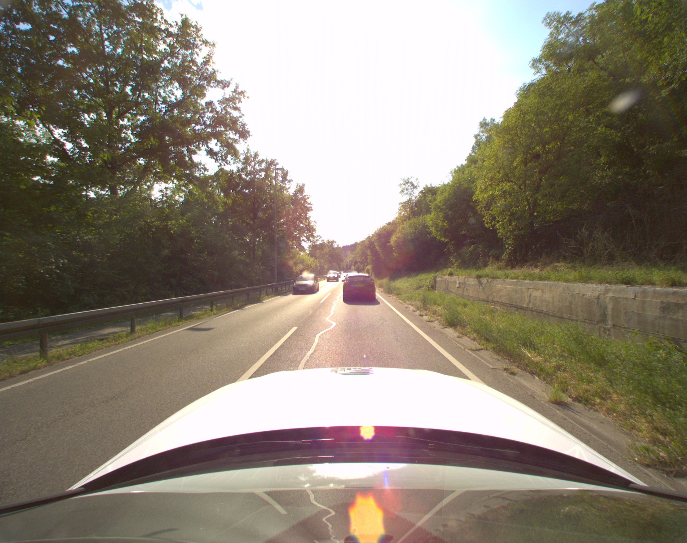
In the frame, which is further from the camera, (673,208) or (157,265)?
(157,265)

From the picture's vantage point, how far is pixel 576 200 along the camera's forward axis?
876 centimetres

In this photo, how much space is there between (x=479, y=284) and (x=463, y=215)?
31.2 feet

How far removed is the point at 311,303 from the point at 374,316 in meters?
4.84

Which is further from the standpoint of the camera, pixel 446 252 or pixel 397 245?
pixel 397 245

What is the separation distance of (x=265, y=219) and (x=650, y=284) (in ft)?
94.9

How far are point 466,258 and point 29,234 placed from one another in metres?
18.3

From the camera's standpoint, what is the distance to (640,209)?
637 cm

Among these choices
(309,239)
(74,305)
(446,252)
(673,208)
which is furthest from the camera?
(309,239)

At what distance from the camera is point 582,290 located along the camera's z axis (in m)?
5.26

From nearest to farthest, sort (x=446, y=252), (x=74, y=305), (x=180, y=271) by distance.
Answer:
(x=74, y=305) → (x=180, y=271) → (x=446, y=252)

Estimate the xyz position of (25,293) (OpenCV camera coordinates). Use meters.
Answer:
(-10.45, 0.76, 8.33)

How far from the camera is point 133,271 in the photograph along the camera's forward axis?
11.7 m

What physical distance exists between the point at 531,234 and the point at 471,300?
3776mm

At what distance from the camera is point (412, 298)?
13236 mm

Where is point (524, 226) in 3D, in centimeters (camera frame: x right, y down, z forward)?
(695, -168, 1013)

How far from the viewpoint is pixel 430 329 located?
6.70 metres

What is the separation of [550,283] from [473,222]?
31.1ft

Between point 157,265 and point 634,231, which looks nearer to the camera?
point 634,231

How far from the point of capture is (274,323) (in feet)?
25.4

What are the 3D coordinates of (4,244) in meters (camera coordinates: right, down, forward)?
(-9.30, -0.68, 6.96)

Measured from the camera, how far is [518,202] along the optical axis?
10849 millimetres

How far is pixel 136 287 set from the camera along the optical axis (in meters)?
10.9
